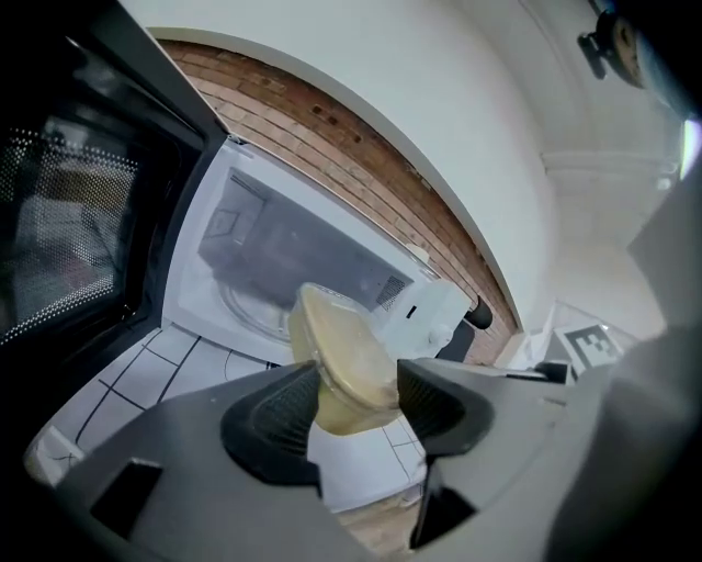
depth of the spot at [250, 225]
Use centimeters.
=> That's 35.6 cm.
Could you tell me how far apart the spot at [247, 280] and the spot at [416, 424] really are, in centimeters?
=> Around 36.1 cm, point to point.
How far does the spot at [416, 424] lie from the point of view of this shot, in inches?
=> Estimated at 2.8 in.
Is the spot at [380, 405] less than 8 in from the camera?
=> yes
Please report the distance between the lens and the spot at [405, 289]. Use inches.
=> 10.1 in from the camera.
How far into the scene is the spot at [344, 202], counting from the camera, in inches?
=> It's roughly 7.0 in from the lens.
